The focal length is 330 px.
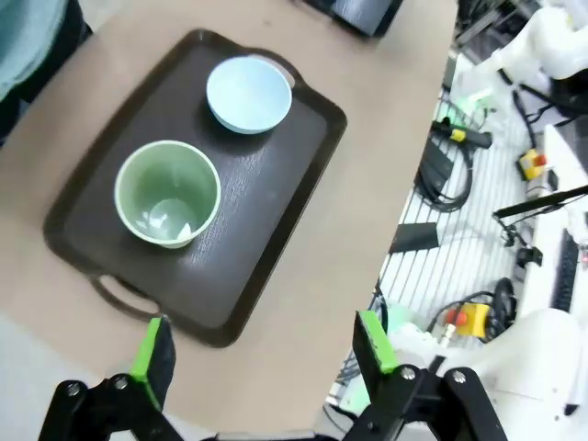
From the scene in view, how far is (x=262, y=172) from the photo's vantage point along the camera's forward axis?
45.2 cm

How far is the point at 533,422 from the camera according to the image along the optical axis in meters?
0.263

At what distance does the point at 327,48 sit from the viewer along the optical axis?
1.737 feet

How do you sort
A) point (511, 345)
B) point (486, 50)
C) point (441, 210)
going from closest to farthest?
1. point (511, 345)
2. point (441, 210)
3. point (486, 50)

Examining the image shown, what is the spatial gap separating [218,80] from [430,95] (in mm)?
434

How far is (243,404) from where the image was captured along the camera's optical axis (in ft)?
1.311

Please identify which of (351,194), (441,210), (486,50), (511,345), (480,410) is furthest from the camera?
(486,50)

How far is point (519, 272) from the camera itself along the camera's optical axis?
2.698ft

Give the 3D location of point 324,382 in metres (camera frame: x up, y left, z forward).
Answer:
(-0.221, -0.054, 0.440)

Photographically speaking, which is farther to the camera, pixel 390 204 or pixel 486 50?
pixel 486 50

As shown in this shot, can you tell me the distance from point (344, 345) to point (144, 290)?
0.287 meters

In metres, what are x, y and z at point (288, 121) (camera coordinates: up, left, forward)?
(0.157, -0.003, 0.478)

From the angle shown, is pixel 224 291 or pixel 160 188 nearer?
pixel 160 188

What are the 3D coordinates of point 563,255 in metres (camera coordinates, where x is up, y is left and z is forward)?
(-0.091, -0.900, 0.816)

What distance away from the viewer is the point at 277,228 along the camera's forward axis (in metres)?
0.444

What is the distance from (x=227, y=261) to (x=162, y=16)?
40.9cm

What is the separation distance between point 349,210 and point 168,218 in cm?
25.9

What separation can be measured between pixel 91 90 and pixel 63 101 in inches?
1.74

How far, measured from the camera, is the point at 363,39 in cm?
56.2

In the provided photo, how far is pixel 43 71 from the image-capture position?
1.168ft

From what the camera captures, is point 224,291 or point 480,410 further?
point 224,291

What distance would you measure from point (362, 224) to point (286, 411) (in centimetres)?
29.5

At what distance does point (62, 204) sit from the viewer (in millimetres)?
359
